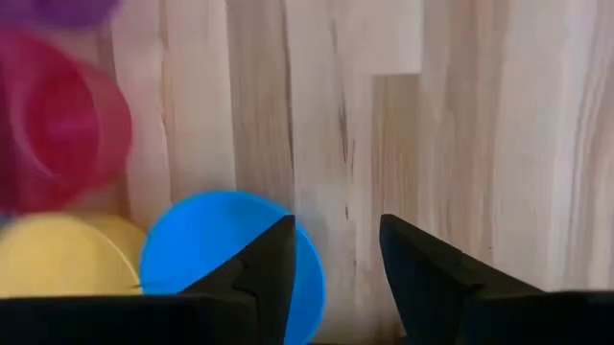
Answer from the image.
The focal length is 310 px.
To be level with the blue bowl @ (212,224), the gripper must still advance 8.4 cm.
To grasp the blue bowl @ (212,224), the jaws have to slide left.
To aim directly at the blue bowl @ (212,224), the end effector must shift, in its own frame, down.
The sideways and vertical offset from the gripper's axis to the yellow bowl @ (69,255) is 17.5 cm left and 6.7 cm down.
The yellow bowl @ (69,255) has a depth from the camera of 20.6 cm.
